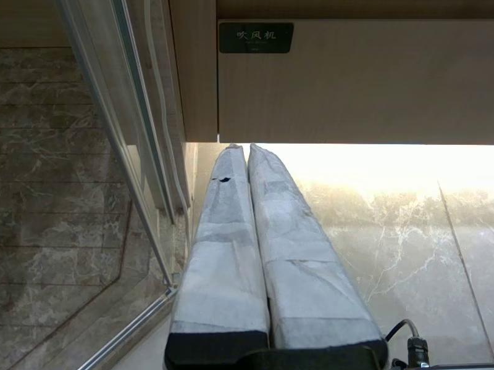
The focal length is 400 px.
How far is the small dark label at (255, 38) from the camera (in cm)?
51.0
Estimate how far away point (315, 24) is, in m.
0.500
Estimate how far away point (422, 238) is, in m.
0.781
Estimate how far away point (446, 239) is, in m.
0.776
